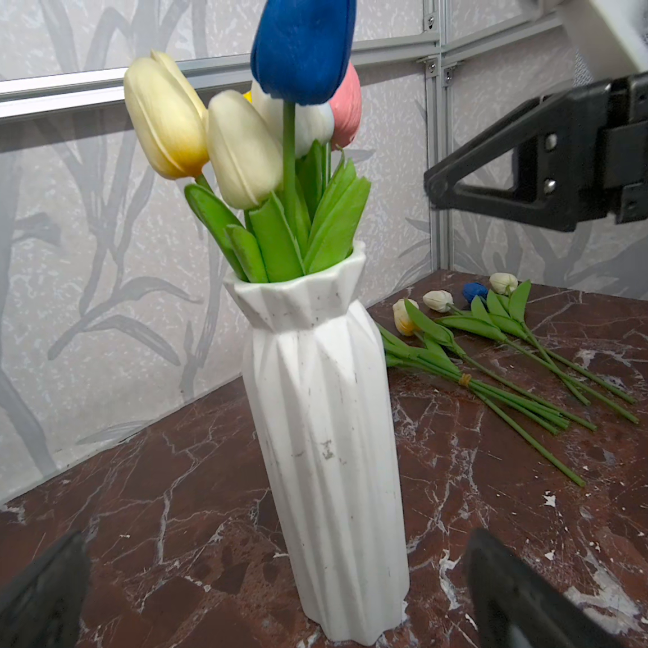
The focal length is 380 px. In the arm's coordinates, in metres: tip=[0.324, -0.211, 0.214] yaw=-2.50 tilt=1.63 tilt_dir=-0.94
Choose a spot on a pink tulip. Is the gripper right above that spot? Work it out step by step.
Pink tulip: pixel (352, 120)
Spot straight below the gripper: below the picture
Error right in the picture ≈ 0.061 m
Error up in the picture ≈ 0.143 m
Picture right, in the arm's axes = (cos(yaw), sin(yaw)) = (cos(-2.50), sin(-2.50)) = (-0.801, -0.598)
Picture up, in the arm's axes = (-sin(yaw), cos(yaw)) = (0.598, -0.801)
Move = error right × picture right + error up × picture up = 0.061 × (-0.801, -0.598) + 0.143 × (0.598, -0.801) = (0.037, -0.151) m
Target = tip + move = (0.324, -0.211) + (0.037, -0.151) = (0.361, -0.362) m
Length of the move = √(0.037² + (-0.151)²) = 0.155 m
Lined up (within 0.02 m)? 0.155 ≥ 0.02, so no
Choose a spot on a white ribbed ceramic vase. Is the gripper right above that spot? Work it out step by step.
White ribbed ceramic vase: pixel (314, 375)
Spot straight below the gripper: below the picture
Error right in the picture ≈ 0.019 m
Error up in the picture ≈ 0.096 m
Picture right, in the arm's axes = (cos(yaw), sin(yaw)) = (cos(-2.50), sin(-2.50)) = (-0.801, -0.598)
Picture up, in the arm's axes = (-sin(yaw), cos(yaw)) = (0.598, -0.801)
Move = error right × picture right + error up × picture up = 0.019 × (-0.801, -0.598) + 0.096 × (0.598, -0.801) = (0.042, -0.088) m
Target = tip + move = (0.324, -0.211) + (0.042, -0.088) = (0.366, -0.299) m
Length of the move = √(0.042² + (-0.088)²) = 0.098 m
Lined up (within 0.02 m)? 0.098 ≥ 0.02, so no
